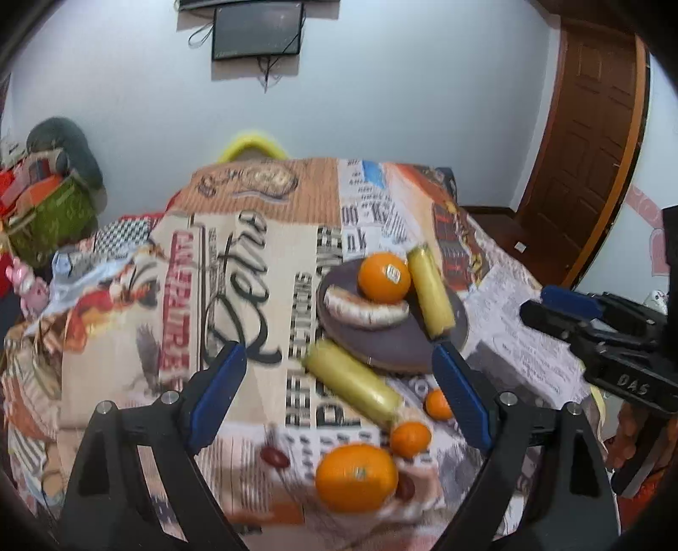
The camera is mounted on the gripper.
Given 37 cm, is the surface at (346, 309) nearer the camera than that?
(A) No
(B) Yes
B

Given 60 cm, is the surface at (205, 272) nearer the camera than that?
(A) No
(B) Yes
B

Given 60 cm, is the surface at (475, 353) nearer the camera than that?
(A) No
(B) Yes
B

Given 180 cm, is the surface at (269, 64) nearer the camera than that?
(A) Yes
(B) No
A

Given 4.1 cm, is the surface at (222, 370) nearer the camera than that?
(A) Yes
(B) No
B

